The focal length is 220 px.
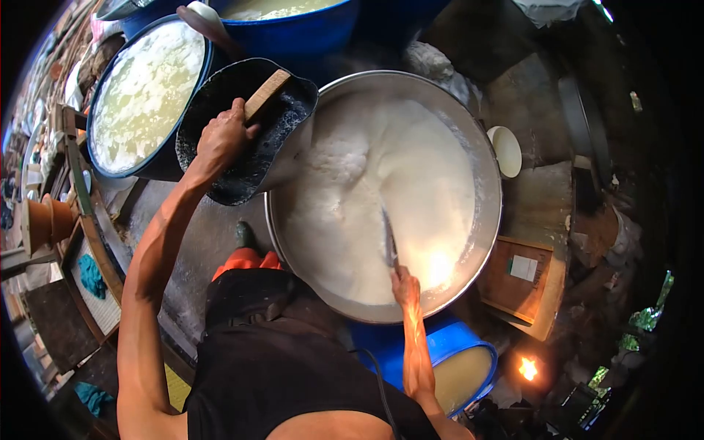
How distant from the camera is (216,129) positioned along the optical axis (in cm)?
30.6

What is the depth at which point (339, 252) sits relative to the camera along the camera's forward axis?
718 mm

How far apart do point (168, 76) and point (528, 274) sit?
2.071 metres

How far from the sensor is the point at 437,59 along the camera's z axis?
1.136 metres

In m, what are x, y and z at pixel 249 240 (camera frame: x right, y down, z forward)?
(-0.545, 0.127, 1.310)

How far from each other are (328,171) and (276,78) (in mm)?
368

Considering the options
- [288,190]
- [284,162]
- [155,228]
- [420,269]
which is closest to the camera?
[155,228]

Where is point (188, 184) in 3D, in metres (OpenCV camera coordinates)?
(-0.219, -0.052, 0.273)

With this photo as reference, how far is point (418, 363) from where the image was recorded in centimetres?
43.9

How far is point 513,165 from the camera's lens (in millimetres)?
996

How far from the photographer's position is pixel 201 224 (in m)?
1.282

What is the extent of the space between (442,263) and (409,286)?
0.305m

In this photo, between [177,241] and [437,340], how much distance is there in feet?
2.882

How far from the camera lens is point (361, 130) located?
696mm

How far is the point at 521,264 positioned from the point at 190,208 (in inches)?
70.40

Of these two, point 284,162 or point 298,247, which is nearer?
point 284,162

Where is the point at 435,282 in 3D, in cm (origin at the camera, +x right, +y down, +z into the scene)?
(38.0, 24.6, 79.2)

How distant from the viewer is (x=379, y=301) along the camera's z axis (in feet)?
2.455

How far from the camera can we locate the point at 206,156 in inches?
11.56

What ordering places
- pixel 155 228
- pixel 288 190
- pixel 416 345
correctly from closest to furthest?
pixel 155 228 < pixel 416 345 < pixel 288 190

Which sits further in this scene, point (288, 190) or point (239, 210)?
point (239, 210)

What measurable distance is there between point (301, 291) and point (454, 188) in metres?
0.689

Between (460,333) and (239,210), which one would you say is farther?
(239,210)
